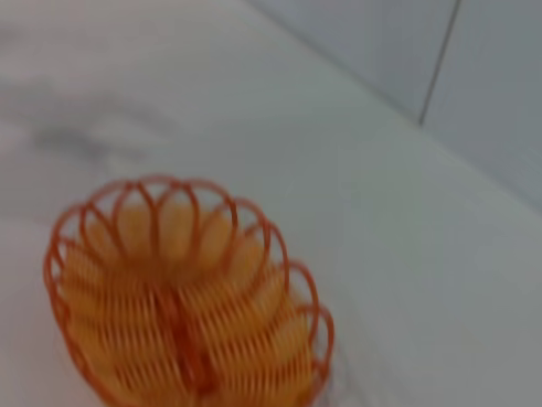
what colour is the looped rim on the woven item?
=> Reddish orange
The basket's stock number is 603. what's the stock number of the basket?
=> 603
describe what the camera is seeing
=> A blurry view of an empty-looking orange-yellow woven basket with a looped reddish rim on a pale surface, with a light panelled wall or edge behind it.
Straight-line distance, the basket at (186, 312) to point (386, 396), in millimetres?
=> about 111 millimetres
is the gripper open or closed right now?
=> Can't tell, no gripper visible
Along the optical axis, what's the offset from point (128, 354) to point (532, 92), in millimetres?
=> about 134 millimetres
